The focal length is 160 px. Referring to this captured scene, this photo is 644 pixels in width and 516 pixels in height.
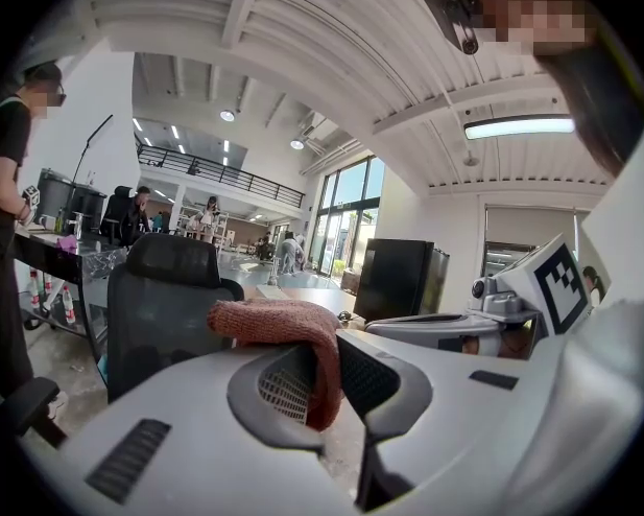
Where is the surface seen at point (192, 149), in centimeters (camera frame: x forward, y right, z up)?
(407.2, -476.3, 392.9)

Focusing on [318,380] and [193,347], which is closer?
[318,380]

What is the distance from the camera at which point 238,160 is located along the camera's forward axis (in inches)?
204.83

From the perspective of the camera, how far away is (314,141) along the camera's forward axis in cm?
523.2

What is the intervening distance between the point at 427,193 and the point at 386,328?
12.309 feet

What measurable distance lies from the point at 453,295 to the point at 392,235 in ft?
5.901

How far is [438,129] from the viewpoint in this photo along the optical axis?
137.9 cm

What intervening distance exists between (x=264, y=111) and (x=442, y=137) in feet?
20.355

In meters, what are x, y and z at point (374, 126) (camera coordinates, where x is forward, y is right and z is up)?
(1.655, 0.692, 1.737)

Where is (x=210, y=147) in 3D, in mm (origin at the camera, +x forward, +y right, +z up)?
(4368, -4165, 4066)

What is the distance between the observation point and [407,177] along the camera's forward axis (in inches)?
92.81

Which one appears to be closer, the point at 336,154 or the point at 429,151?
the point at 429,151

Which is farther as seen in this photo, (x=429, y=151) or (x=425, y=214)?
(x=425, y=214)

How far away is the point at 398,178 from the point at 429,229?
160.0 cm

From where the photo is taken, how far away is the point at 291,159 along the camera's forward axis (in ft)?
19.960

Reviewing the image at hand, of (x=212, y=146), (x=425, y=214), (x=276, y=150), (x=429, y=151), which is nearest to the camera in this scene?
(x=429, y=151)

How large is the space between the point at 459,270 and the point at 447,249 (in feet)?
1.478

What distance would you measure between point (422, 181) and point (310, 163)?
5.413 metres

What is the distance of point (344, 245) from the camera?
504.8cm

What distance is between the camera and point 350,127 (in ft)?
5.183

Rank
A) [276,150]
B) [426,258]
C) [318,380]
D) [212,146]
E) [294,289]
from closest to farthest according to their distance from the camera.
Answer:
[318,380] < [426,258] < [294,289] < [212,146] < [276,150]

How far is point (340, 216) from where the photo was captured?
5384mm

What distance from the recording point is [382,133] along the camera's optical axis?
1.594 m
